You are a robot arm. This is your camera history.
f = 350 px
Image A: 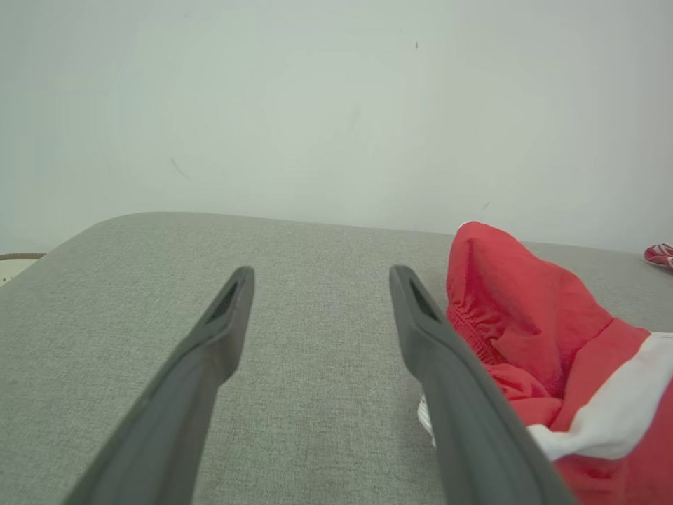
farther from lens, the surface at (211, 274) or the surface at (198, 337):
the surface at (211, 274)
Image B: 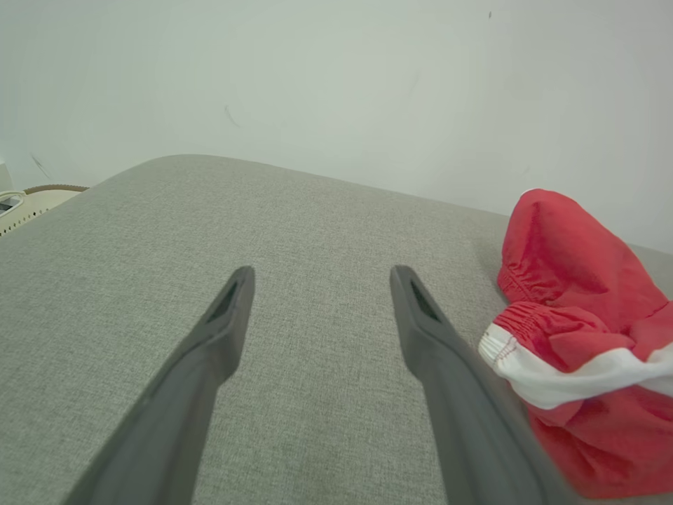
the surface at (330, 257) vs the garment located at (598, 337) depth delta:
12.6 centimeters
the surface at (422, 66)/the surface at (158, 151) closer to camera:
the surface at (422, 66)
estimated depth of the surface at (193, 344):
7.6 centimeters
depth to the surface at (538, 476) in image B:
5.4 centimeters
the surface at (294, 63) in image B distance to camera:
51.6 centimeters
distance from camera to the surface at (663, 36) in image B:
45.6 centimeters
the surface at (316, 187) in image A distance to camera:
57.6 centimeters
